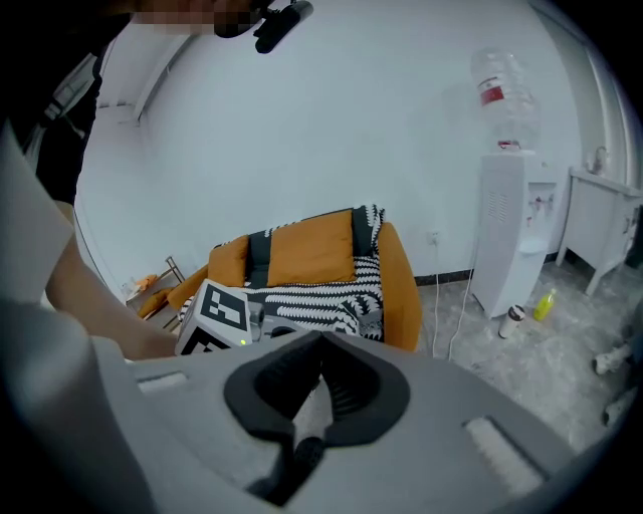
Q1. Locate the blanket and estimate the distance from the camera (millimeters).
A1. (312, 292), 636 mm

Q2. Distance from camera to the point at (420, 132): does it exceed 1000 mm? (yes/no)
A2. no

